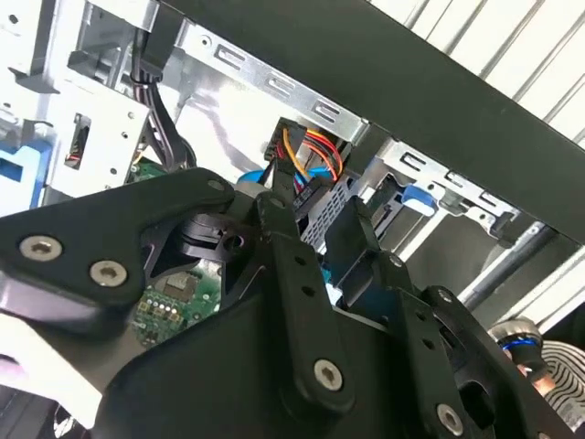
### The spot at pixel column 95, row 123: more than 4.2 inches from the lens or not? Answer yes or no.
Yes.

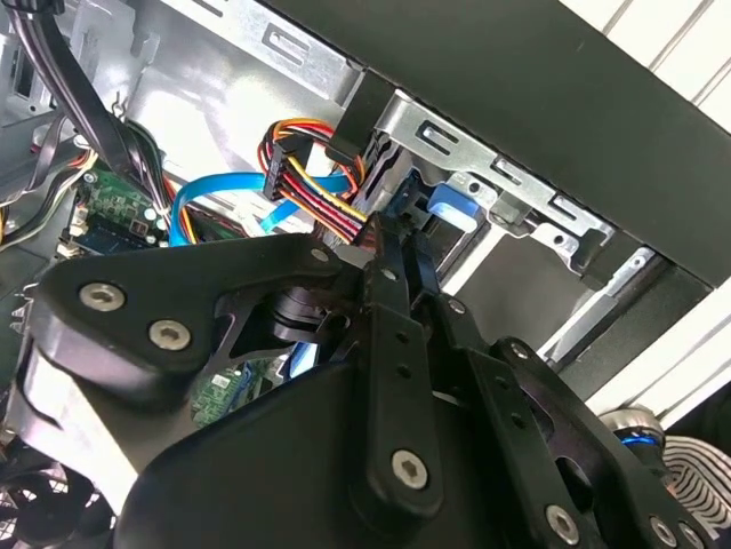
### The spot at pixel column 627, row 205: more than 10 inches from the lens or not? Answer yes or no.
No.

